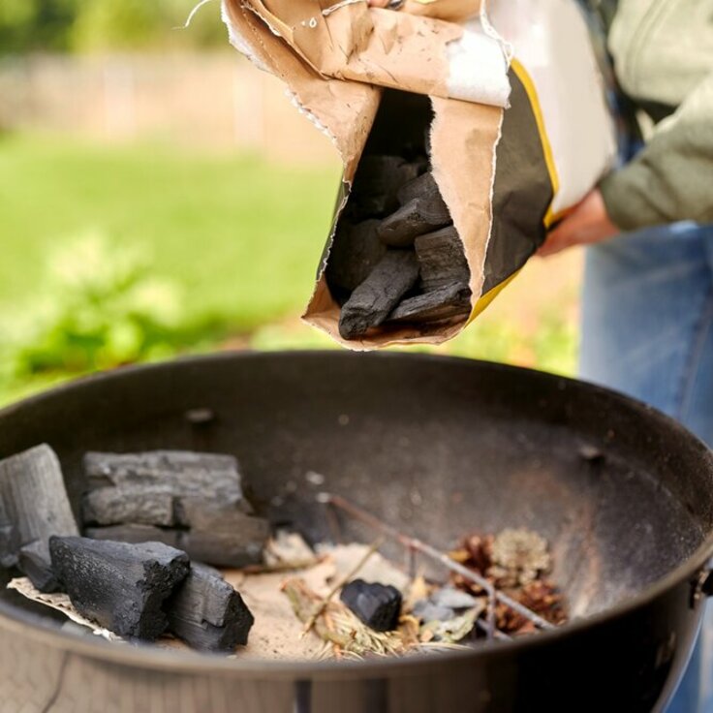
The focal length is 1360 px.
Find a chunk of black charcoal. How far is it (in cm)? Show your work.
Pixel: (156, 485)
Edge pixels: (86, 493), (239, 478)
Span in the image = √((239 − 86)² + (493 − 478)²) = 154 px
True span ≈ 11.1 cm
Depth = focal length × true span ÷ span in the image = 1360 × 11.1 ÷ 154 = 98.0 cm
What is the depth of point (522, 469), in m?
1.059
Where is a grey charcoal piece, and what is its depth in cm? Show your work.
Pixel: (202, 537)
Edge pixels: (84, 531), (266, 539)
Span in the image = √((266 − 84)² + (539 − 531)²) = 182 px
True span ≈ 13.1 cm
Depth = focal length × true span ÷ span in the image = 1360 × 13.1 ÷ 182 = 97.9 cm
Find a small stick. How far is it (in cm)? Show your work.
Pixel: (432, 555)
Edge pixels: (322, 493), (554, 627)
Span in the image = √((554 − 322)² + (627 − 493)²) = 268 px
True span ≈ 20.8 cm
Depth = focal length × true span ÷ span in the image = 1360 × 20.8 ÷ 268 = 105.6 cm
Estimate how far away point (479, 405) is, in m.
1.075
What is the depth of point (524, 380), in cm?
104.2
